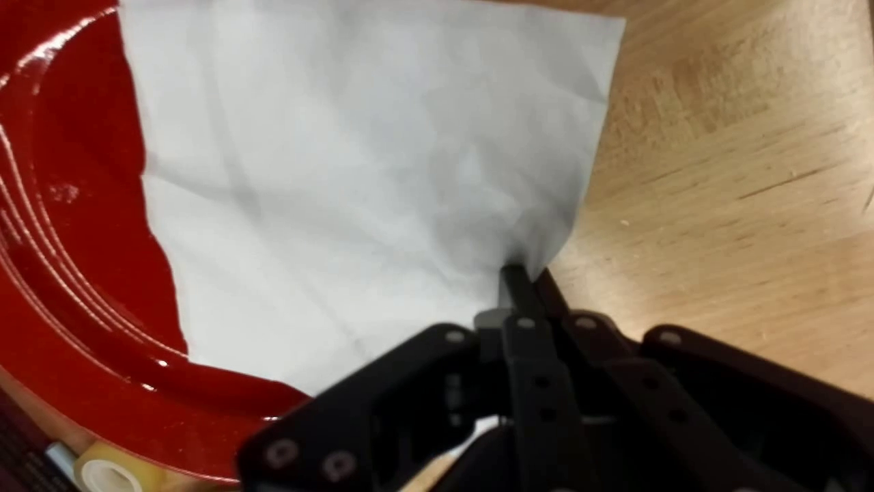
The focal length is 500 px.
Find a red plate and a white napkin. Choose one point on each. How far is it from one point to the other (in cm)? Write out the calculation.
Red plate: at (92, 344), depth: about 21.9 cm
White napkin: at (371, 128), depth: about 17.2 cm
Offset across the image: about 15.3 cm
Depth offset = 21.9 - 17.2 = 4.7 cm
Total distance = sqrt(offset across the image^2 + depth offset^2) = sqrt(15.3^2 + 4.7^2) = 16.0 cm
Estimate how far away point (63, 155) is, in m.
0.189
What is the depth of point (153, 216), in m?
0.196
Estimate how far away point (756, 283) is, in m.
0.179
